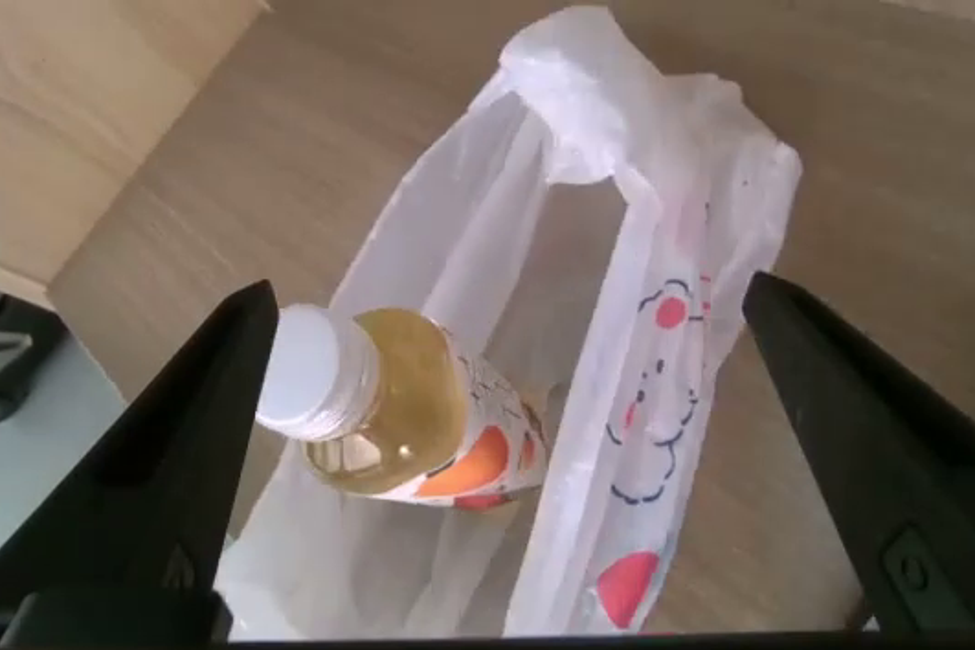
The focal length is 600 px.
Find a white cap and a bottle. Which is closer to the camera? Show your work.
White cap: at (320, 388), depth ≈ 17.4 cm
Bottle: at (417, 430), depth ≈ 20.0 cm
Depths: 17.4 < 20.0
Closer to the camera: white cap
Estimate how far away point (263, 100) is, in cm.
49.3
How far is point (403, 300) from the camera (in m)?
0.31
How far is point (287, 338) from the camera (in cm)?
17.6
